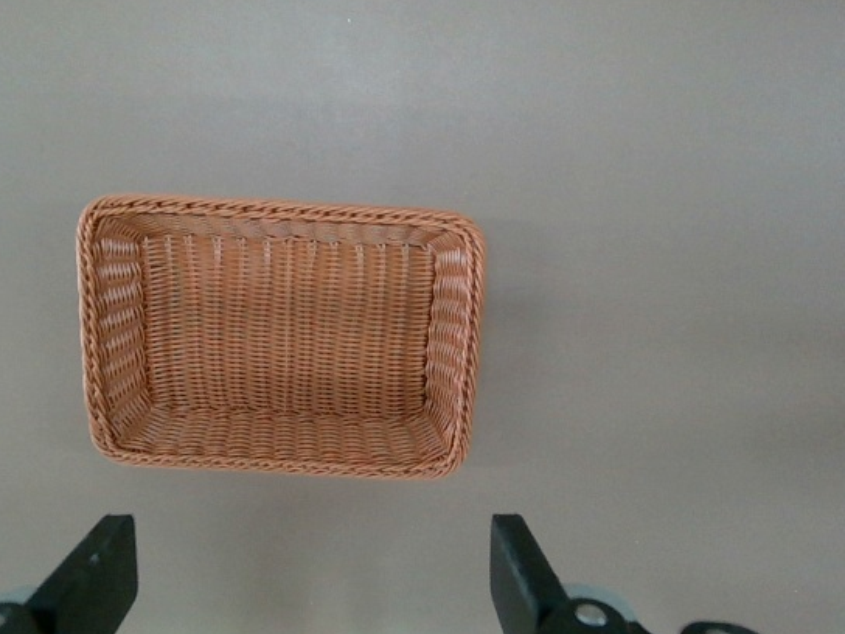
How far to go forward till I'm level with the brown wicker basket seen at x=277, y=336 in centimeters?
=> 41.9 centimeters
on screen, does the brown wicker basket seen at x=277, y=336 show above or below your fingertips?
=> above
